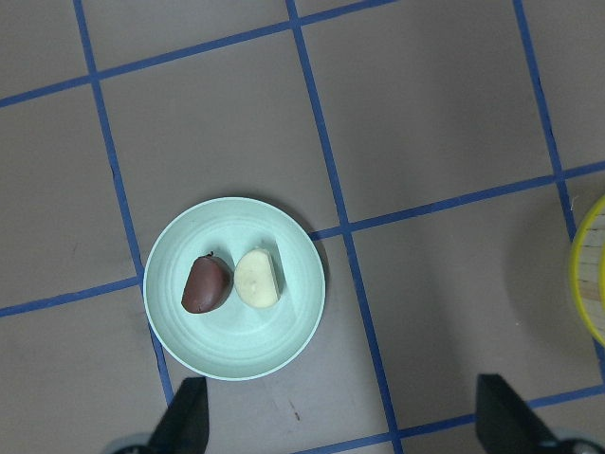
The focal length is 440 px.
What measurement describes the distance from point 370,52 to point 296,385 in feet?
1.270

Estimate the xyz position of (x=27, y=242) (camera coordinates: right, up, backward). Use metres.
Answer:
(-0.325, -0.018, -0.520)

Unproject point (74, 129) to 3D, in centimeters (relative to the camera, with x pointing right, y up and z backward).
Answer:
(-26.7, 11.5, -51.6)

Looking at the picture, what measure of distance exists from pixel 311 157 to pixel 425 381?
283 millimetres

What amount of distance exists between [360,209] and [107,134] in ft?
1.007

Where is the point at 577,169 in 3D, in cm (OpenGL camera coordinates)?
(30.3, 6.4, -48.0)

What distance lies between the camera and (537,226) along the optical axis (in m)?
0.483

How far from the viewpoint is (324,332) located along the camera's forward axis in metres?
0.498

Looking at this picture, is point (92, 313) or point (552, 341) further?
point (92, 313)

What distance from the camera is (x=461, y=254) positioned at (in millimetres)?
488

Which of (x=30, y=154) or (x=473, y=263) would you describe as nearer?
(x=473, y=263)

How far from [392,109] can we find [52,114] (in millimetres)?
396

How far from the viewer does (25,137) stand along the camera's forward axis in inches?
20.46

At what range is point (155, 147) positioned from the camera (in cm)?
51.0

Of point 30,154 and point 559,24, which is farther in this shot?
point 30,154

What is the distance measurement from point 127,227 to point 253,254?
161 mm

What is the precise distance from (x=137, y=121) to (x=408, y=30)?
326mm

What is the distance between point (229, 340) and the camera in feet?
1.644

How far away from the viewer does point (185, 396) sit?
5.20 inches

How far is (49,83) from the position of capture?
51.7 centimetres

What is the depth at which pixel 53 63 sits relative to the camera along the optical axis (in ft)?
1.696
